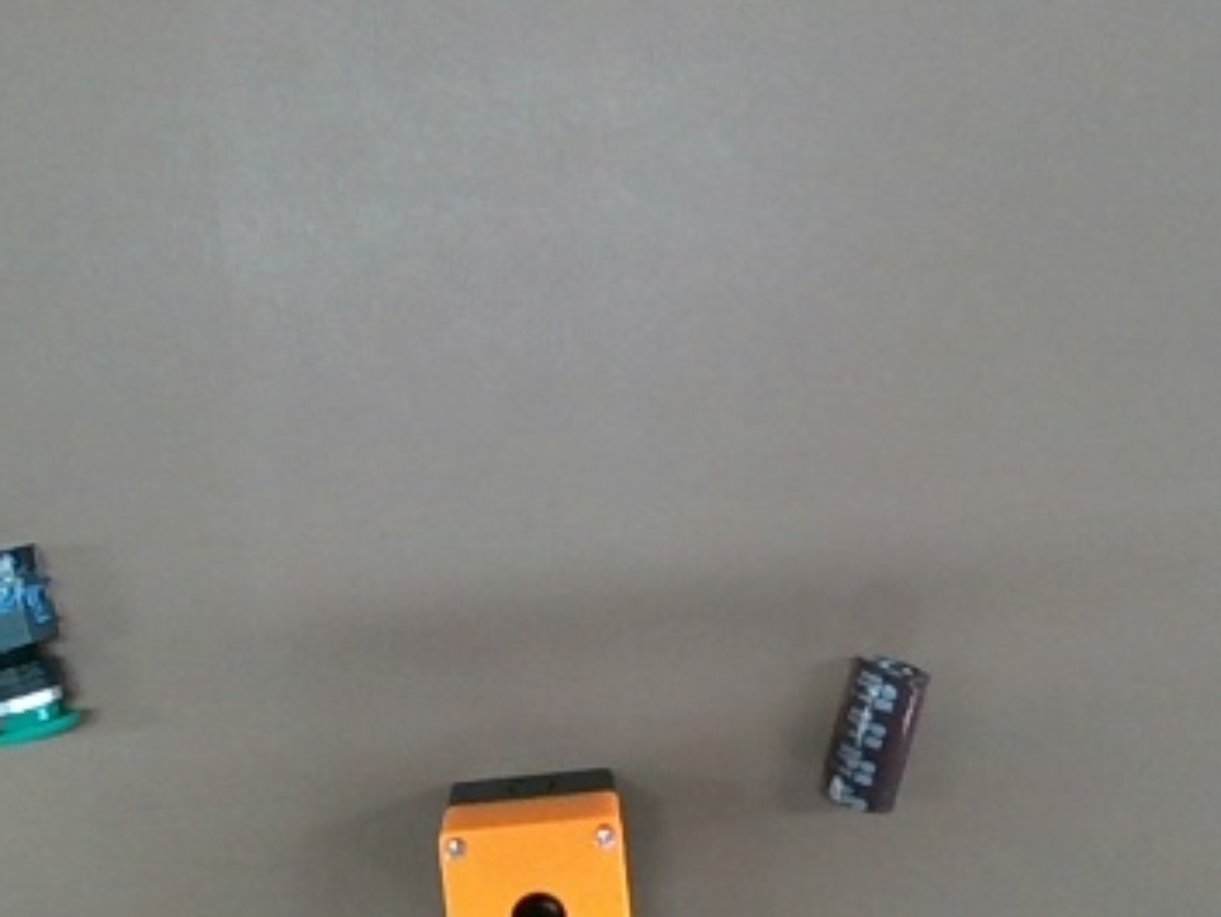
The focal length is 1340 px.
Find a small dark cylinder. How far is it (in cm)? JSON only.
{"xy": [873, 735], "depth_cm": 55.6}
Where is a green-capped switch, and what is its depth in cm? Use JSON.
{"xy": [8, 641], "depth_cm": 53.8}
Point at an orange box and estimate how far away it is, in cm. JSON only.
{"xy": [537, 901], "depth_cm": 53.6}
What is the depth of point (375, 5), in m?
0.537
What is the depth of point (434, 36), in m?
0.539
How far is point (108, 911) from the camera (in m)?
0.586
